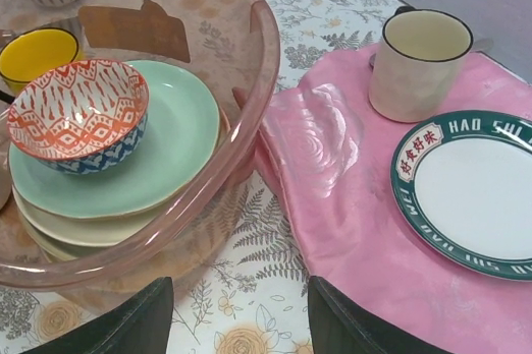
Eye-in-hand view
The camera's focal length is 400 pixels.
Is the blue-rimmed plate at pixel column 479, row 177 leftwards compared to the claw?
No

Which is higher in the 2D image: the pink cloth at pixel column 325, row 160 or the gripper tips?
The pink cloth at pixel column 325, row 160

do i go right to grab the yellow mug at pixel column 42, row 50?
No

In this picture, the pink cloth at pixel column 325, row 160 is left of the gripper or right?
Right

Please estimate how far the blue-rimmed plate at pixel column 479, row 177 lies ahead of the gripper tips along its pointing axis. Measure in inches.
8.9 inches

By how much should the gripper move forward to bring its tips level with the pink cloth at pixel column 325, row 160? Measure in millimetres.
254 millimetres

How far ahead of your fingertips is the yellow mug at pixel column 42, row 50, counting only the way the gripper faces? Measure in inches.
14.0 inches

